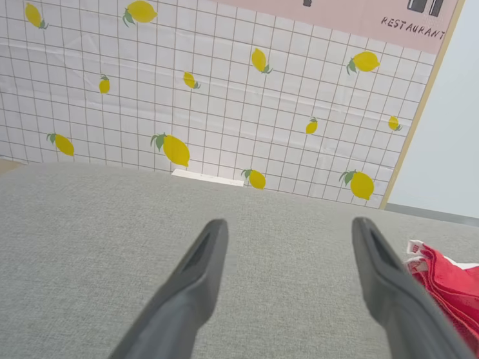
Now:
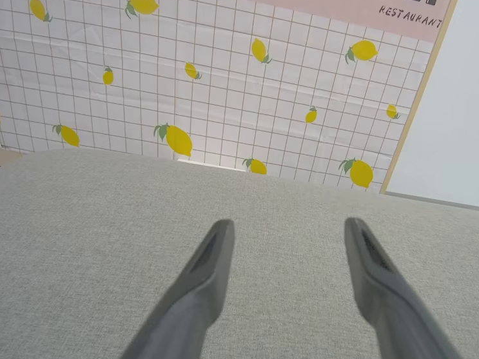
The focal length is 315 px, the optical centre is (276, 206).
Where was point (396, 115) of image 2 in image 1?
[398, 126]
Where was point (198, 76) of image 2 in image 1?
[196, 85]
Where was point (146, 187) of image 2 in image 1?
[139, 204]
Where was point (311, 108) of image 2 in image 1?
[312, 119]
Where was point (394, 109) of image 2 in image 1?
[396, 120]
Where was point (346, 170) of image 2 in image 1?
[347, 182]
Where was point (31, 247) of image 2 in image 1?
[12, 273]
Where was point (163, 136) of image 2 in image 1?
[160, 146]
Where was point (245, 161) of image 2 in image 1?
[244, 172]
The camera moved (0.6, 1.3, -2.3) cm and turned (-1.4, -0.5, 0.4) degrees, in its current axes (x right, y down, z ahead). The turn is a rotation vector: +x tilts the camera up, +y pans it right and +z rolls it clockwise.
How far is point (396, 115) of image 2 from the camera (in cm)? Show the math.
Same point in image 1: (398, 126)
Lens distortion: small
With the camera's turn undone = (398, 126) rotated by (1.4, 0.5, -0.4) degrees = (401, 117)
Parallax in x = 401 - 396 = 5 px, too small to triangulate
Estimated depth ~ 92.1 cm
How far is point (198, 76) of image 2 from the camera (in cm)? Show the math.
Same point in image 1: (196, 85)
Lens distortion: small
With the camera's turn undone = (196, 85) rotated by (1.4, 0.5, -0.4) degrees = (197, 77)
Parallax in x = 197 - 198 = -1 px, too small to triangulate
Estimated depth ~ 87.3 cm
